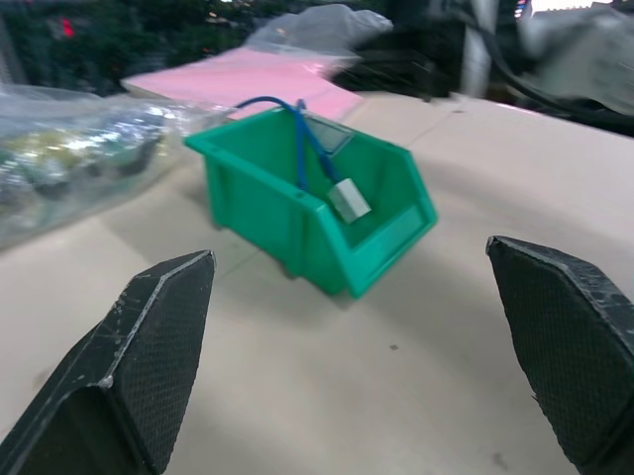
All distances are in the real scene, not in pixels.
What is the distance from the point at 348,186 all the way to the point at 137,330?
0.951 ft

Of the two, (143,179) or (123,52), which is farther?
(123,52)

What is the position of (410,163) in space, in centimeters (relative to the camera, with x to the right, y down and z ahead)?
(7.3, -5.9, 30.6)

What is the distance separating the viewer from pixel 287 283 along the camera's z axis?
29.4 cm

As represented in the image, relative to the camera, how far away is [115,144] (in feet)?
1.107

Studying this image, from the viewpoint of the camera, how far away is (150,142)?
0.356 m

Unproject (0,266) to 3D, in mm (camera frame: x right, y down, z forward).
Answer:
(-262, 23, 319)

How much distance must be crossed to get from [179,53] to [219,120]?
590 mm

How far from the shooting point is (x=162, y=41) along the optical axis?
2.854 feet

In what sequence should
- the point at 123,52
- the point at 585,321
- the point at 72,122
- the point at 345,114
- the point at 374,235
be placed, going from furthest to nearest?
1. the point at 123,52
2. the point at 345,114
3. the point at 72,122
4. the point at 374,235
5. the point at 585,321

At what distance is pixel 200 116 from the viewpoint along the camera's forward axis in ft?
1.307

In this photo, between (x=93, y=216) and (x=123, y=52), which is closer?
(x=93, y=216)

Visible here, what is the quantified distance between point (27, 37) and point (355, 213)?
0.875 metres

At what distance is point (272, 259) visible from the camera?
0.315m

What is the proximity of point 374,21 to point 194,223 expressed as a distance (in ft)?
1.715

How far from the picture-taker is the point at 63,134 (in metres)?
0.330

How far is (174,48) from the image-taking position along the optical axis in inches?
34.59

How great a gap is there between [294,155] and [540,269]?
0.308 metres

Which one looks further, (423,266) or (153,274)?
(423,266)

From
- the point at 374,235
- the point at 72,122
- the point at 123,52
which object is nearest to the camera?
the point at 374,235

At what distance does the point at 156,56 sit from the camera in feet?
2.869

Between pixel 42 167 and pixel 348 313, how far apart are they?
260 mm

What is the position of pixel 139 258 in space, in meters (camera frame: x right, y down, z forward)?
(-0.148, 0.017, 0.325)
